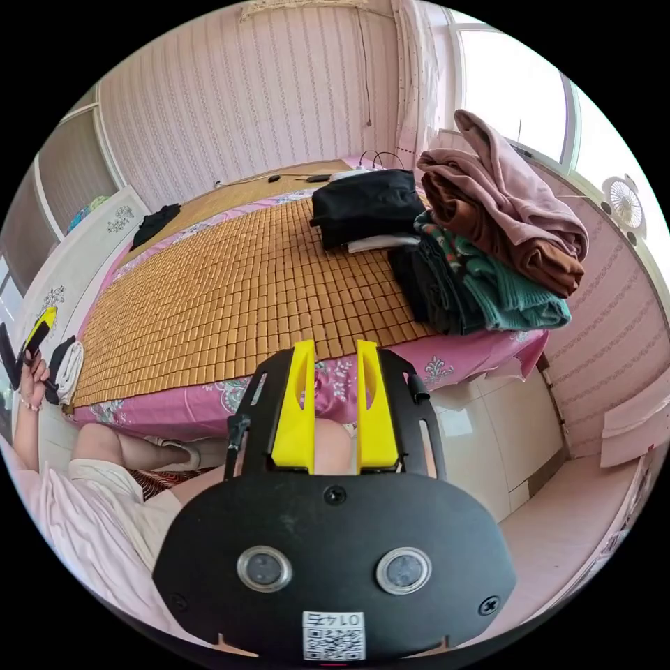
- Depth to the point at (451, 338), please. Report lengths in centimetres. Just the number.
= 31.4
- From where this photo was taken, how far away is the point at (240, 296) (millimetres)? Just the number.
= 408
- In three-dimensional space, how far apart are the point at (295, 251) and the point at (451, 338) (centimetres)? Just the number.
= 42.1
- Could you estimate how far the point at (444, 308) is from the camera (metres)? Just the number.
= 0.281
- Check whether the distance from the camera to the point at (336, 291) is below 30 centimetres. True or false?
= false
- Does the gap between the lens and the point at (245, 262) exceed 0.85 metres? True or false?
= false
